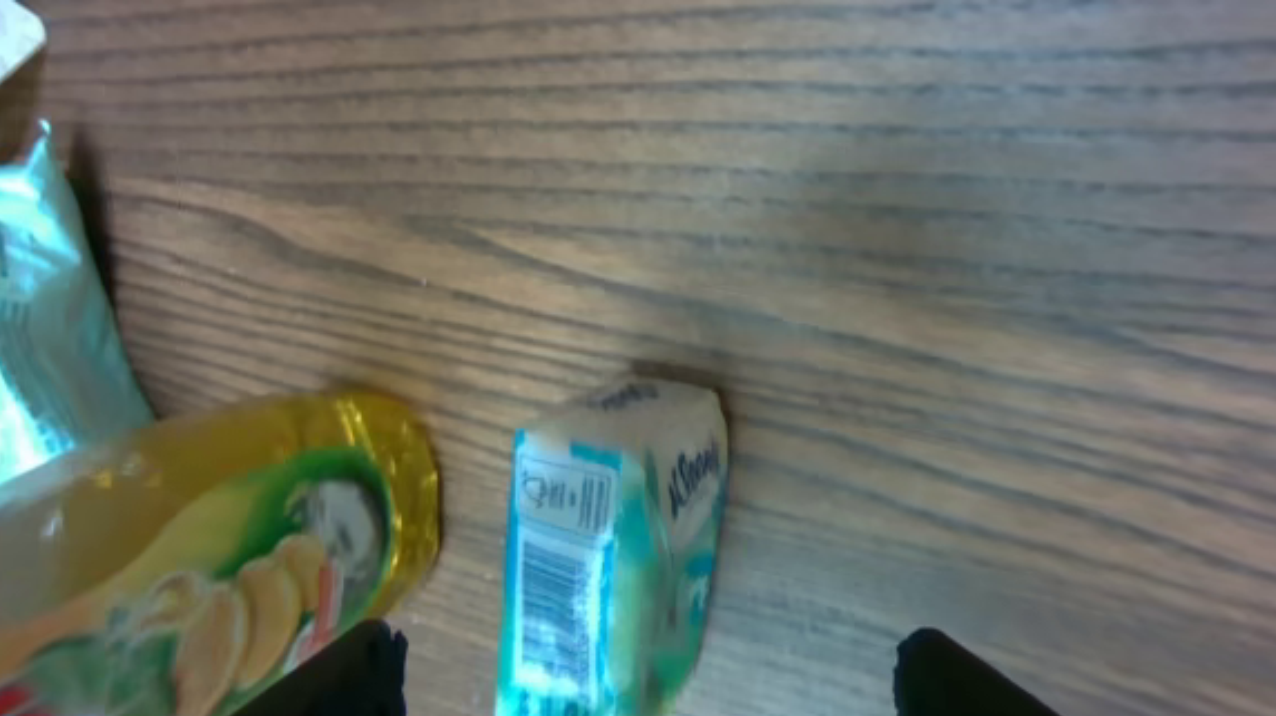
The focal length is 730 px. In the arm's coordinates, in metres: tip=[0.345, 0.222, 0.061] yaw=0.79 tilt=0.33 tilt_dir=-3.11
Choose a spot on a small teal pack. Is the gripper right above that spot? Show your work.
Small teal pack: pixel (610, 583)
Where the gripper would land: (748, 491)
Gap right in the image: about -0.014 m
Gap up in the image: about 0.000 m
Image right, in the arm's axes = (cos(yaw), sin(yaw)) = (cos(0.79), sin(0.79)) = (0.704, 0.710)
Image up, in the arm's axes = (-sin(yaw), cos(yaw)) = (-0.710, 0.704)
Move = gap right * image right + gap up * image up = -0.014 * (0.704, 0.710) + 0.000 * (-0.710, 0.704) = (-0.010, -0.010) m
Goal = tip + move = (0.345, 0.222) + (-0.010, -0.010) = (0.335, 0.212) m
Distance to move = sqrt((-0.010)^2 + (-0.010)^2) = 0.014 m
Lined up (within 0.02 m)? 0.014 < 0.02, so yes
